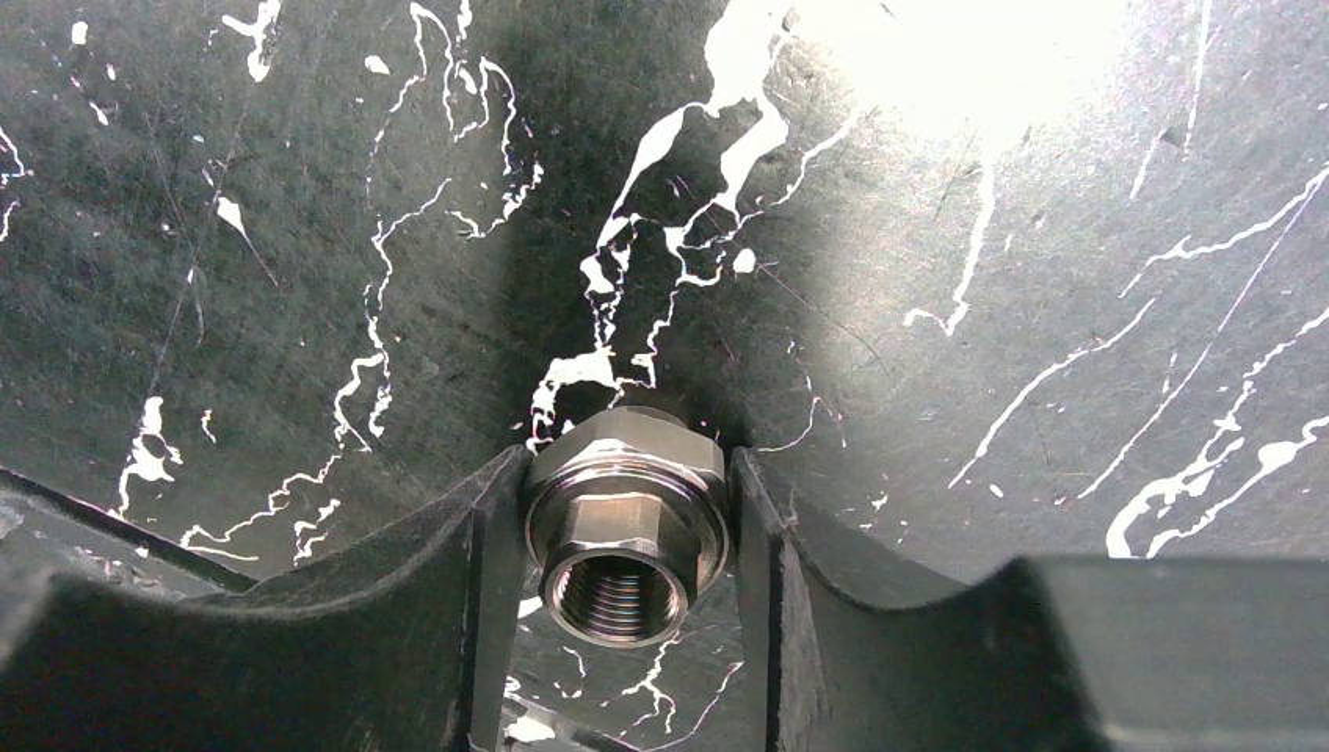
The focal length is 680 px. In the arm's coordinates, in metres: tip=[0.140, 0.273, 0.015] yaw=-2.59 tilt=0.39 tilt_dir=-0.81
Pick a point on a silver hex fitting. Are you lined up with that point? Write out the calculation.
Silver hex fitting: pixel (624, 486)
Going straight down, the gripper lands at: (631, 454)
Gap right in the picture ≈ 0.003 m
Gap up in the picture ≈ 0.012 m (measured parallel to the ground, though from here the point appears below the landing spot)
Picture right, in the arm's axes = (cos(yaw), sin(yaw)) = (cos(-2.59), sin(-2.59)) = (-0.852, -0.524)
Picture up, in the arm's axes = (-sin(yaw), cos(yaw)) = (0.524, -0.852)
Move = gap right * picture right + gap up * picture up = 0.003 * (-0.852, -0.524) + 0.012 * (0.524, -0.852) = (0.004, -0.012) m
New position = tip + move = (0.140, 0.273) + (0.004, -0.012) = (0.144, 0.261) m
Length of the move = sqrt(0.004^2 + (-0.012)^2) = 0.013 m
Lined up (within 0.02 m)? 0.013 < 0.02, so yes
